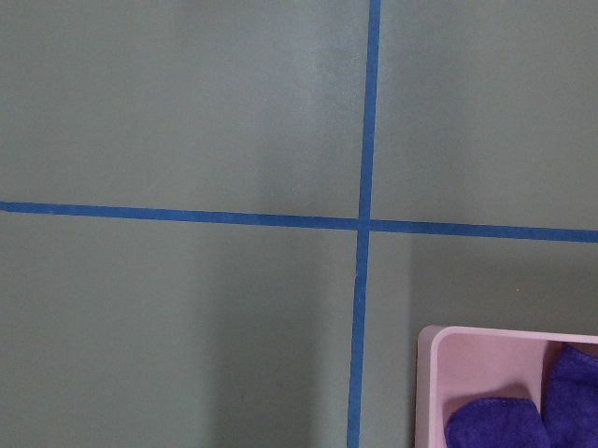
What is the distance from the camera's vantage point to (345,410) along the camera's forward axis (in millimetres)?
354

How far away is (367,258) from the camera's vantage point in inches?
14.48

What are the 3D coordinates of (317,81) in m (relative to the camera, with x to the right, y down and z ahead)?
(0.015, -0.128, 0.392)

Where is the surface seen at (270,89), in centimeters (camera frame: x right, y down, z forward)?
(-2.7, -12.2, 39.6)

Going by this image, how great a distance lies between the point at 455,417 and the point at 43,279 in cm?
37.4

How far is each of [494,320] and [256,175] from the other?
0.235m

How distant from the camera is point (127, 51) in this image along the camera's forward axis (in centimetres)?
41.5

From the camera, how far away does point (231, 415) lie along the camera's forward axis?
14.30 inches

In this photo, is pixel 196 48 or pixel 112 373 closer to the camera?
pixel 112 373

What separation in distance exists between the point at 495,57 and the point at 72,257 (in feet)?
1.375

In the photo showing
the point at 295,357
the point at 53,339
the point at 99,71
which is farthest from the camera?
the point at 99,71

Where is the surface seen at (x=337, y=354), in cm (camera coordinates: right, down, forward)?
(3.1, 11.0, 36.1)

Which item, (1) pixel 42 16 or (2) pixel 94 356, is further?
(1) pixel 42 16

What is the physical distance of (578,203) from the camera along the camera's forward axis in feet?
1.166

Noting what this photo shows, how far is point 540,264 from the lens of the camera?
353 millimetres

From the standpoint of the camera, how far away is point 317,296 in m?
0.368

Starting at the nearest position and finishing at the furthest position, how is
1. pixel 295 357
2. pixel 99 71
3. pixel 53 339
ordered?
pixel 295 357 < pixel 53 339 < pixel 99 71

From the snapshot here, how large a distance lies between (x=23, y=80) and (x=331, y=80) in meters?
0.302

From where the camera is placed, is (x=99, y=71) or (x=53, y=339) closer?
(x=53, y=339)

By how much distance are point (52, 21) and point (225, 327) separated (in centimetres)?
34.9

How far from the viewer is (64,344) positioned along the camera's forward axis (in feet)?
1.266

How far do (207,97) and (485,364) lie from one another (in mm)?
332

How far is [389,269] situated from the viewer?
365mm
